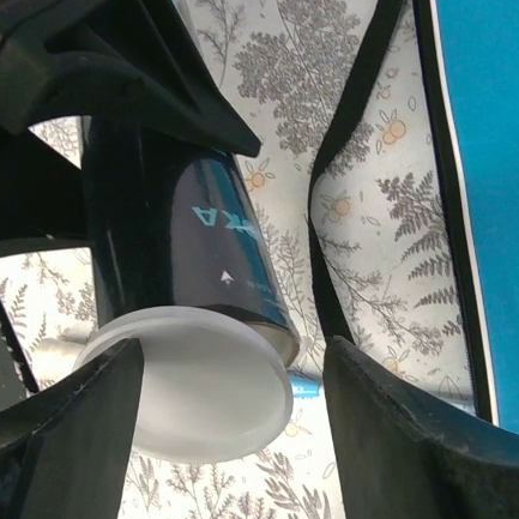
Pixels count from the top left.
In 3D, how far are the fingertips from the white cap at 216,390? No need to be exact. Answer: 2 centimetres.
